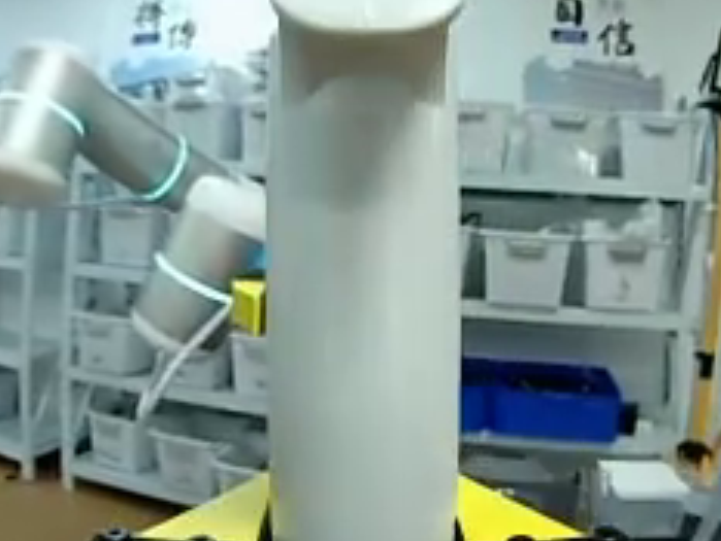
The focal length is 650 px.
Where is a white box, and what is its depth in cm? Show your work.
Location: (521, 261)
Endpoints: (488, 268), (569, 271)
Apparent span = √((569 - 488)² + (271 - 268)²) = 81 px
Real span ≈ 25.4 cm
Depth = focal length · real span / apparent span = 650 · 25.4 / 81 = 203.8 cm
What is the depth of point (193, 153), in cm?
86.3
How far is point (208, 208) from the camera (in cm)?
60.5
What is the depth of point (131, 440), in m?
2.414
